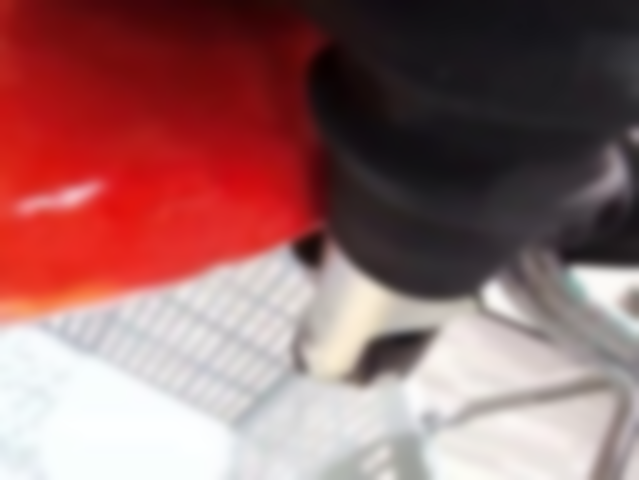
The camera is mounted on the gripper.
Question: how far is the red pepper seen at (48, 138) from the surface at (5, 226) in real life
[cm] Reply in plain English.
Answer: In the real scene, the surface at (5, 226) and the red pepper seen at (48, 138) are separated by 1.5 cm, point to point.

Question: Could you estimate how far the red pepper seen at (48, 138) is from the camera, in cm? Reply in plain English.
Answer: The range from the camera to the red pepper seen at (48, 138) is 6.9 cm.

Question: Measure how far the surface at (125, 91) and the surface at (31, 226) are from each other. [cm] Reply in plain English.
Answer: From the surface at (125, 91) to the surface at (31, 226) it is 2.6 cm.

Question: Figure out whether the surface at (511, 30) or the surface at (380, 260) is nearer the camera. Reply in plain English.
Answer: Depth-wise, of the surface at (380, 260) and the surface at (511, 30), the nearer is the surface at (511, 30).

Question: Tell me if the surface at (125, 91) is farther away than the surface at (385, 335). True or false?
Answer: False

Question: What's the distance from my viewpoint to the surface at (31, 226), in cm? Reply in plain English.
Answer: The range from the camera to the surface at (31, 226) is 7.1 cm.

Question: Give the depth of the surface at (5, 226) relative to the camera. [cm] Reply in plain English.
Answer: The surface at (5, 226) appears at a camera distance of 6.9 cm.

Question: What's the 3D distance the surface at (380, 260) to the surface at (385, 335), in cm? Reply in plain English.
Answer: A string stretched from the surface at (380, 260) to the surface at (385, 335) would measure 2.6 cm.

